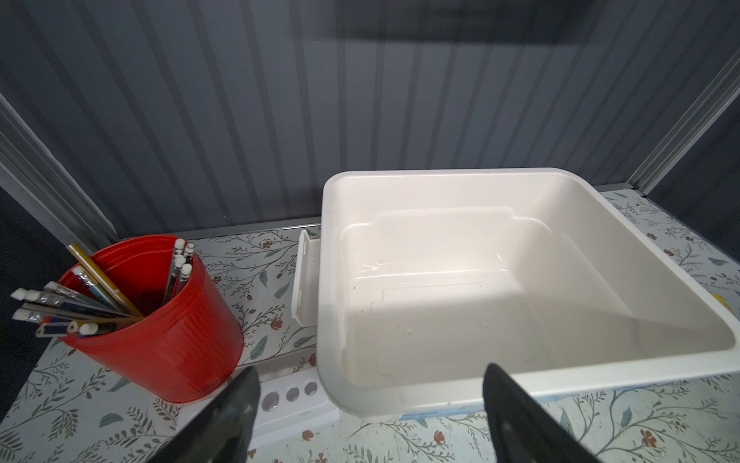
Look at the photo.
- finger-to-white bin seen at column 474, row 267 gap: 0.375 m
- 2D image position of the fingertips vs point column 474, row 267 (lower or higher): lower
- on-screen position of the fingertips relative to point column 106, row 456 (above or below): above
